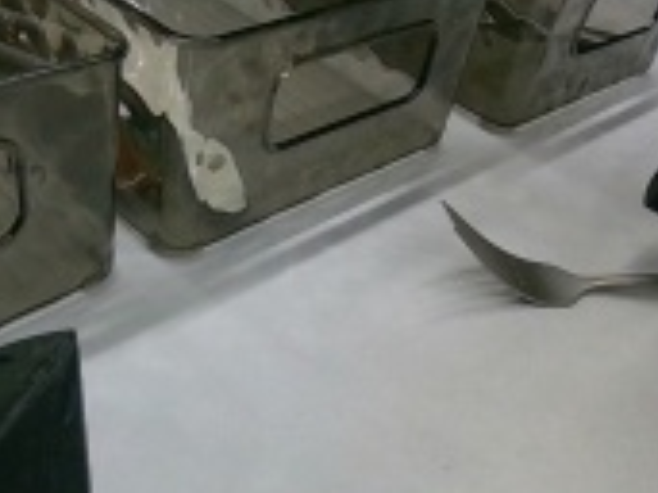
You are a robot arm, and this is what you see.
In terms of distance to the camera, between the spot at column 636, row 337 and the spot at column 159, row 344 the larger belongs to the spot at column 636, row 337.
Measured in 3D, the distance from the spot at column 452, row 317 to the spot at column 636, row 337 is 7 centimetres.
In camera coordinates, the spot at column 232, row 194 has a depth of 27 centimetres.
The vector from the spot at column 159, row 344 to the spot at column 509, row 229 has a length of 15 centimetres.
